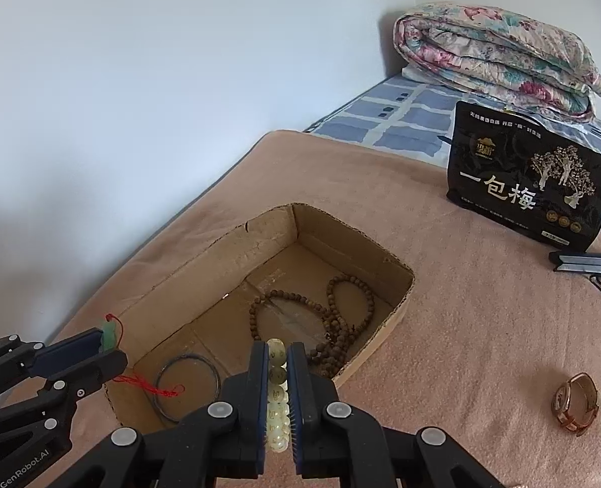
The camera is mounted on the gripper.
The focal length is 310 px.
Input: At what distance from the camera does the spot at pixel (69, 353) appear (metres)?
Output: 0.144 metres from the camera.
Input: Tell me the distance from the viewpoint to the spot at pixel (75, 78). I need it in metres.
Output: Estimated at 0.257 metres.
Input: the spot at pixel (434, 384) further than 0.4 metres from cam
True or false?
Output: false
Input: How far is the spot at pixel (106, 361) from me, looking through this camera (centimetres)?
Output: It's about 14.5 centimetres away.
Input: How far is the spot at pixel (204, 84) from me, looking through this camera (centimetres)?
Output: Around 42.3 centimetres.
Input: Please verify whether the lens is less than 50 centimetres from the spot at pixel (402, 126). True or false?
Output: false
